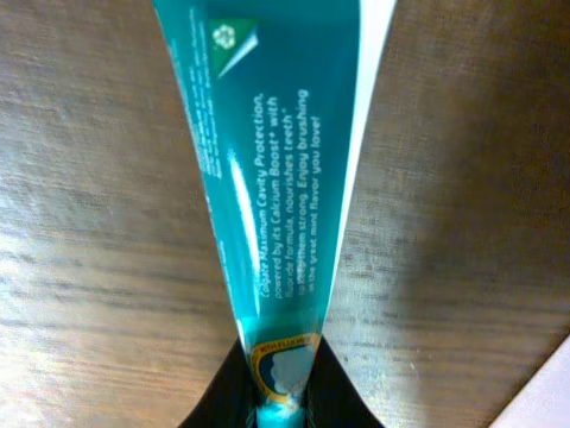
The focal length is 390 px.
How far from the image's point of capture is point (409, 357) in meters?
0.107

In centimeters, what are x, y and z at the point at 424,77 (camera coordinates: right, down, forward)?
(2.5, -2.5, 6.9)

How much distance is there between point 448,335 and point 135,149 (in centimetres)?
9.0

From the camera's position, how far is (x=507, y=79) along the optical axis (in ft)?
0.229

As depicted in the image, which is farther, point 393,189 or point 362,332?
point 362,332

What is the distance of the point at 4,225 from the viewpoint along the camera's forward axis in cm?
8.1

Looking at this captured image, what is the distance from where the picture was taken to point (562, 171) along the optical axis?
0.080m

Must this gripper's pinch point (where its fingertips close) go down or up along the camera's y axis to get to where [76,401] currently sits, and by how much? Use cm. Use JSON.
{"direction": "down", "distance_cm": 2.0}

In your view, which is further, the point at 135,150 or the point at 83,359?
the point at 83,359

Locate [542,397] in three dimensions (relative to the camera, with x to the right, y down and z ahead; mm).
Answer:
(76, 54, 112)

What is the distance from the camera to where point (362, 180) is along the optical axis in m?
0.079

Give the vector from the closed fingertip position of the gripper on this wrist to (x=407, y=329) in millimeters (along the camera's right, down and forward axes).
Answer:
(33, -3, 6)

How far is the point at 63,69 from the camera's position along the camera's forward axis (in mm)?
67

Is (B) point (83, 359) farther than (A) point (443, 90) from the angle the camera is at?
Yes

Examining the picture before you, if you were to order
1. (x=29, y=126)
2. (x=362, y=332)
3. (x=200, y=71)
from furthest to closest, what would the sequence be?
(x=362, y=332) > (x=29, y=126) > (x=200, y=71)

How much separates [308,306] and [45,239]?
6.0 centimetres

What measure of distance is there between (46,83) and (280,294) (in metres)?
0.056

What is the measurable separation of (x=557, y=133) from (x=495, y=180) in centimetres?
1.4

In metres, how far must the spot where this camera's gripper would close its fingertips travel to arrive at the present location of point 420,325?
0.037

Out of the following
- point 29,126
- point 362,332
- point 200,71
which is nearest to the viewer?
point 200,71

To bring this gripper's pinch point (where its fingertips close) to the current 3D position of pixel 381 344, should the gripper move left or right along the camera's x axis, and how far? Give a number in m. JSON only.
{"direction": "right", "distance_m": 0.027}

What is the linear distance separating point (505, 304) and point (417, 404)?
0.044 metres

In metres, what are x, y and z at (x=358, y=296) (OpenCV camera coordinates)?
(0.018, 0.020, 0.095)

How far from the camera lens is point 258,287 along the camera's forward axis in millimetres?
62

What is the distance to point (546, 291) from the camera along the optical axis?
3.80 inches

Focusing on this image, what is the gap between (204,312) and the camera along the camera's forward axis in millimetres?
95

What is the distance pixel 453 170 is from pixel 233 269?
1.93 inches
